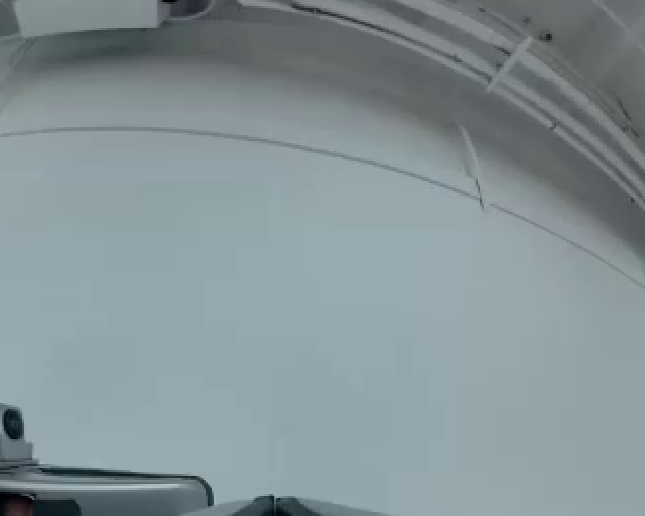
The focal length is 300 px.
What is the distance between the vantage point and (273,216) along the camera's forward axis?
1.05 meters

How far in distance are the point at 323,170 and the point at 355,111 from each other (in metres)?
0.53

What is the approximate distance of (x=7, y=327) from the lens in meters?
0.59

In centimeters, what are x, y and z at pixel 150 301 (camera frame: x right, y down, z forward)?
(-49.0, 10.6, 77.8)

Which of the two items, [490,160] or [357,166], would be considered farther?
[490,160]

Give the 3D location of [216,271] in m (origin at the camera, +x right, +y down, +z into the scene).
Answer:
(-0.317, 0.031, 0.888)

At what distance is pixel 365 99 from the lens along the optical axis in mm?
1664

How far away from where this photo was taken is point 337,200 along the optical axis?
1.18 metres

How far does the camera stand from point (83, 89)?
1149 mm

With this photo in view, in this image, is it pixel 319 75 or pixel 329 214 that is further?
pixel 319 75

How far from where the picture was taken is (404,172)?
1399 mm

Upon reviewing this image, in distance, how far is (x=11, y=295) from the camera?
0.64 meters

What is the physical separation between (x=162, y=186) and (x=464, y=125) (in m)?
1.71

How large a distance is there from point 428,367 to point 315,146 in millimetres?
962

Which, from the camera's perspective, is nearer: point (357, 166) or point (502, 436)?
point (502, 436)

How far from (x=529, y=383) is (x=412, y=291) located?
63.5cm

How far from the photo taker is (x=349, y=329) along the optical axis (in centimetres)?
92.7

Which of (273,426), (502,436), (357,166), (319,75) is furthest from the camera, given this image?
(319,75)

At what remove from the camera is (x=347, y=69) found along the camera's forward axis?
181.5cm

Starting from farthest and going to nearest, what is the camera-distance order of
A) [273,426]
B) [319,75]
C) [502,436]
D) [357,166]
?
[319,75] → [357,166] → [502,436] → [273,426]

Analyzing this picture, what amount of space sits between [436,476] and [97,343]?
109.5 cm

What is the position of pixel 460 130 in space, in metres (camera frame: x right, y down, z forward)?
(0.804, -0.766, 1.774)

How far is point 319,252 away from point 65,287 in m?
0.81
